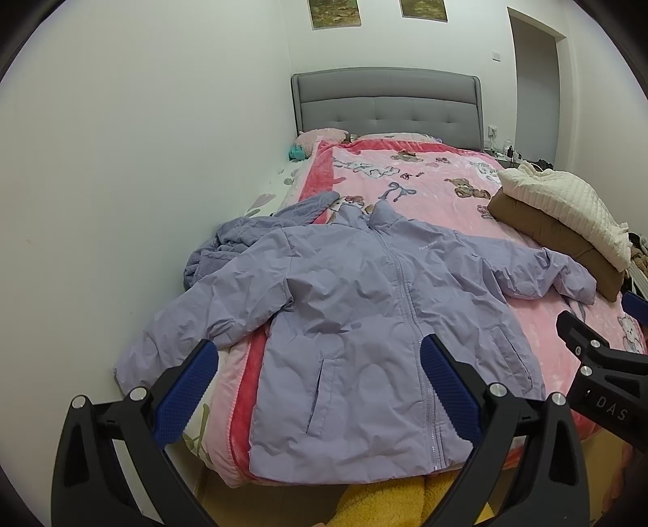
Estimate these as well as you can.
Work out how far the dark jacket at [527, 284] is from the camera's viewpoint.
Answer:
no dark jacket in view
How far away does point [208, 145] sit from the point where this was shot?
Answer:
71.4 centimetres
Along the viewing direction, how far away is the lilac zip-up jacket at [348, 316]?
Answer:
44.9 centimetres
